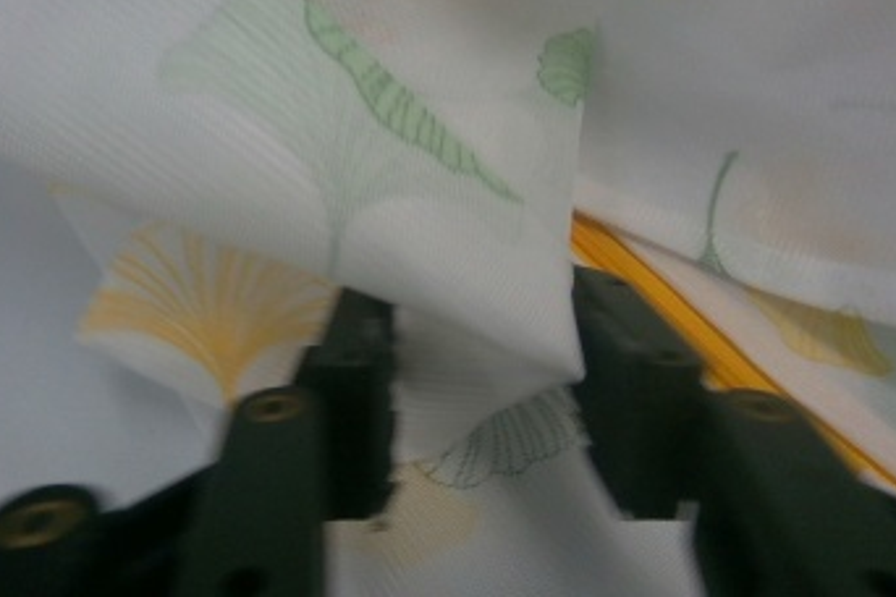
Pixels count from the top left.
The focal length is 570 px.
(1) Please tell me whether the orange strip @ (603, 250) or the green ginkgo leaf @ (567, 51) is farther from the camera.
Solution: the green ginkgo leaf
(2) Could a parallel gripper set to 0.03m close around the green ginkgo leaf @ (567, 51)?
Solution: yes
